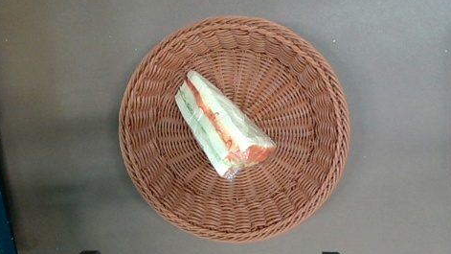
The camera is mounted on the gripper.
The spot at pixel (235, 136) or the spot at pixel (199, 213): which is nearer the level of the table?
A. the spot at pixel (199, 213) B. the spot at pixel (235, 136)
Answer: A
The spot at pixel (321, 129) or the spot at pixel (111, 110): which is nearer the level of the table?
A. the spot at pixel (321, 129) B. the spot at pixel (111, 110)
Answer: B
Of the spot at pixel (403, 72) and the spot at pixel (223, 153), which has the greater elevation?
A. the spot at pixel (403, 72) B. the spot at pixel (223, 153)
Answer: B
